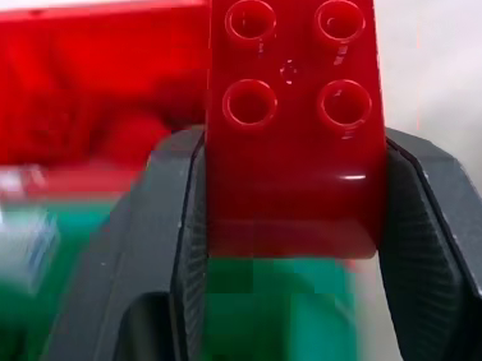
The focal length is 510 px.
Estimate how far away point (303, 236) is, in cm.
8.6
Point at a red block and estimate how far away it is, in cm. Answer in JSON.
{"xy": [294, 134], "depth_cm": 8.5}
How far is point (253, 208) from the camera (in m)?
0.084
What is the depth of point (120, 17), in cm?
24.9
